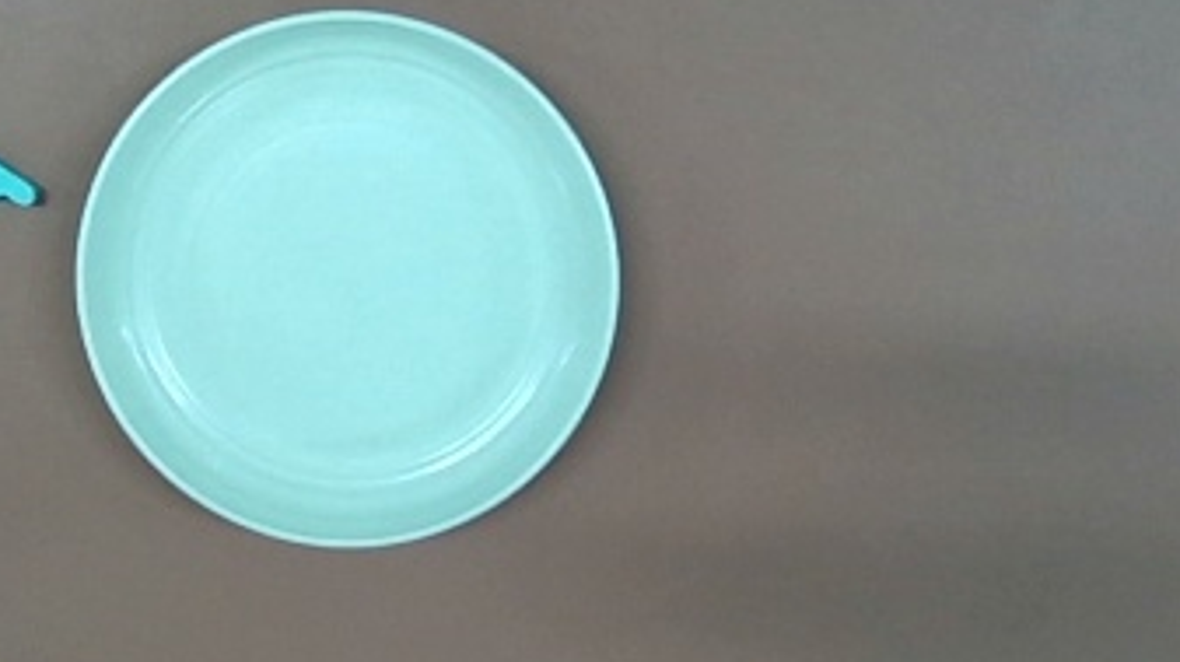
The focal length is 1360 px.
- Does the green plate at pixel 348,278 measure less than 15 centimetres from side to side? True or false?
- False.
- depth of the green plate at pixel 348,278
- 51.5 centimetres.
